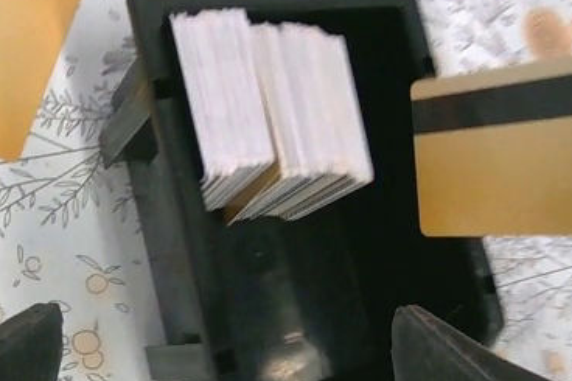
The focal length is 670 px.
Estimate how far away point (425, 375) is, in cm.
12.5
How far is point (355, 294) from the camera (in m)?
0.32
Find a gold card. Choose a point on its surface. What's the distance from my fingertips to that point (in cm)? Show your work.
Where the fingertips would meet: pixel (228, 317), depth ≈ 14.9 cm
Gold card: pixel (538, 132), depth ≈ 20.0 cm
Ahead = object depth - fingertip depth = 20.0 - 14.9 = 5.1 cm
Right of the fingertips ≈ 9.3 cm
Down from the fingertips ≈ -4.9 cm
Total distance = sqrt(ahead^2 + right^2 + down^2) = sqrt(5.1^2 + 9.3^2 + (-4.9)^2) = 11.7 cm
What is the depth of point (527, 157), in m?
0.20
